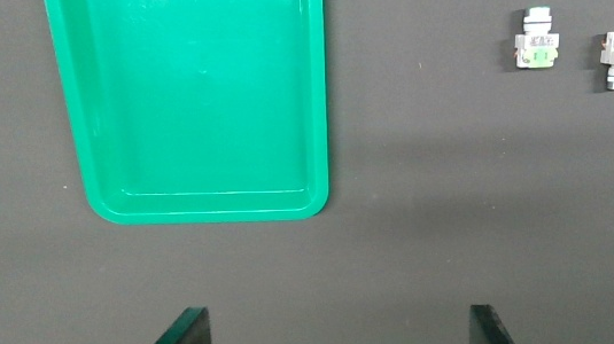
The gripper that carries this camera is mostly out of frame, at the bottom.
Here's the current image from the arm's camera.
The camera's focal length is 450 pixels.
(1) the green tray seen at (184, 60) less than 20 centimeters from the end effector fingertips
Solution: No.
